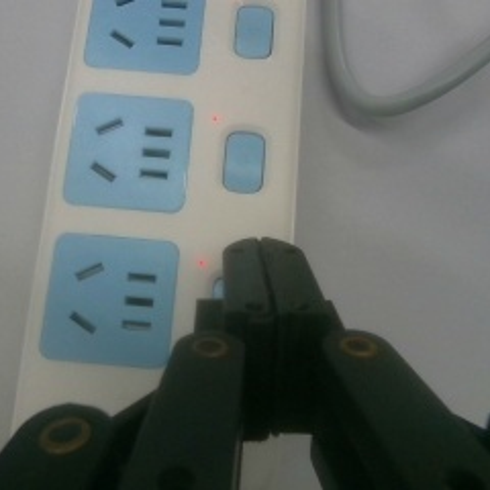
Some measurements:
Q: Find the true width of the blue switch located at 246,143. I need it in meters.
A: 0.011 m
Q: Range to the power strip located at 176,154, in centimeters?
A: 12.7 cm
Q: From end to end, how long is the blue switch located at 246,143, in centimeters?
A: 1.8 cm
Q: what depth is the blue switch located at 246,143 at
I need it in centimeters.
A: 12.8 cm
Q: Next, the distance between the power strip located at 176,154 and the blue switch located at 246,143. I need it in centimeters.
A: 2.0 cm
